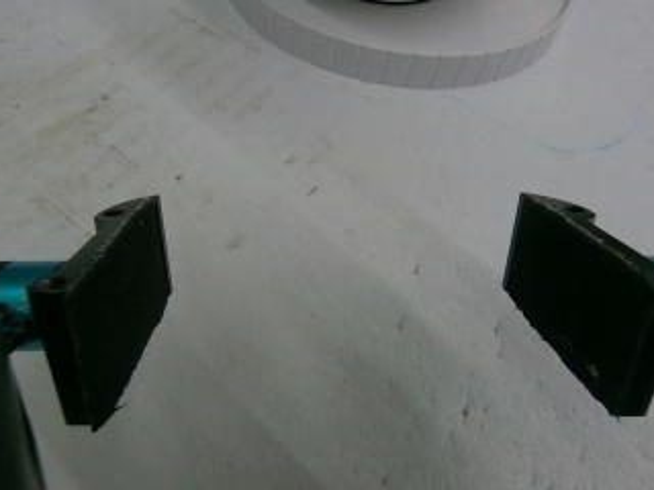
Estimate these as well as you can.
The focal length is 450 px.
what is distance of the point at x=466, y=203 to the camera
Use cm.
Approximately 15.3 centimetres.
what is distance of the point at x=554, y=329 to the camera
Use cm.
Approximately 8.9 centimetres.
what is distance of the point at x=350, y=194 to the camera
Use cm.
Approximately 14.8 centimetres.
